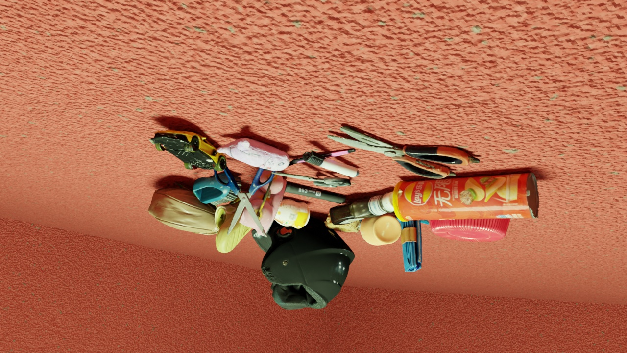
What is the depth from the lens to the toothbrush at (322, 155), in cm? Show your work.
Opposite edges: (290, 161), (355, 149)
Actual span across the view ~ 10.9 cm
Span in pixels = sqrt((355 - 290)**2 + (161 - 149)**2) = 66 px
Focal length ~ 450 px
Distance from the camera = focal length * actual span / span in pixels = 450 * 10.9 / 66 = 74.3 cm
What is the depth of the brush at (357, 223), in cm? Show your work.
Opposite edges: (326, 218), (428, 223)
Actual span across the view ~ 24.6 cm
Span in pixels = sqrt((428 - 326)**2 + (223 - 218)**2) = 102 px
Distance from the camera = focal length * actual span / span in pixels = 450 * 24.6 / 102 = 108.5 cm
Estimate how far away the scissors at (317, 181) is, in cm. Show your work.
Opposite edges: (274, 174), (350, 181)
Actual span across the view ~ 13.5 cm
Span in pixels = sqrt((350 - 274)**2 + (181 - 174)**2) = 76 px
Distance from the camera = focal length * actual span / span in pixels = 450 * 13.5 / 76 = 79.9 cm
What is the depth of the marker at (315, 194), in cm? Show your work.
Opposite edges: (286, 187), (346, 199)
Actual span across the view ~ 12.6 cm
Span in pixels = sqrt((346 - 286)**2 + (199 - 187)**2) = 61 px
Distance from the camera = focal length * actual span / span in pixels = 450 * 12.6 / 61 = 93.0 cm
